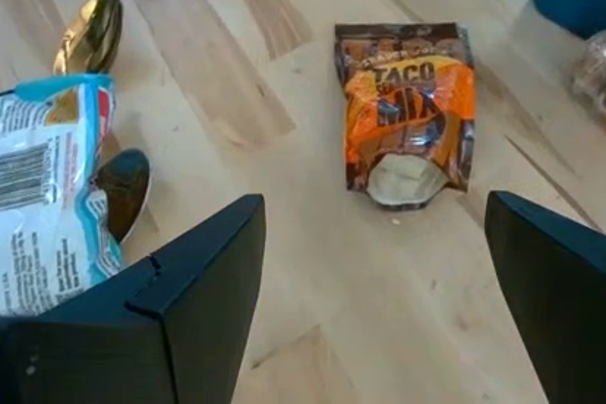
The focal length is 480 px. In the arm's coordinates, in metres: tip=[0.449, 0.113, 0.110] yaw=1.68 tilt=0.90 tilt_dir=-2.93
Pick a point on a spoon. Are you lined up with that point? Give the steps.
Spoon: at (88, 47)
Going straight down, the gripper lands at: (400, 315)
Error right in the picture ≈ -0.168 m
Error up in the picture ≈ 0.141 m
Picture right, in the arm's axes = (cos(yaw), sin(yaw)) = (cos(1.68), sin(1.68)) = (-0.109, 0.994)
Picture up, in the arm's axes = (-sin(yaw), cos(yaw)) = (-0.994, -0.109)
Move = error right × picture right + error up × picture up = -0.168 × (-0.109, 0.994) + 0.141 × (-0.994, -0.109) = (-0.122, -0.182) m
Target = tip + move = (0.449, 0.113) + (-0.122, -0.182) = (0.327, -0.069) m
Distance to move = √((-0.122)² + (-0.182)²) = 0.219 m
Lined up (within 0.02 m)? 0.219 ≥ 0.02, so no
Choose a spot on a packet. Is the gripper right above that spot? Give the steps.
Packet: at (404, 62)
Going straight down, the gripper lands at: (400, 315)
Error right in the picture ≈ 0.010 m
Error up in the picture ≈ 0.137 m
Picture right, in the arm's axes = (cos(yaw), sin(yaw)) = (cos(1.68), sin(1.68)) = (-0.109, 0.994)
Picture up, in the arm's axes = (-sin(yaw), cos(yaw)) = (-0.994, -0.109)
Move = error right × picture right + error up × picture up = 0.010 × (-0.109, 0.994) + 0.137 × (-0.994, -0.109) = (-0.137, -0.005) m
Target = tip + move = (0.449, 0.113) + (-0.137, -0.005) = (0.312, 0.108) m
Distance to move = √((-0.137)² + (-0.005)²) = 0.137 m
Lined up (within 0.02 m)? 0.137 ≥ 0.02, so no
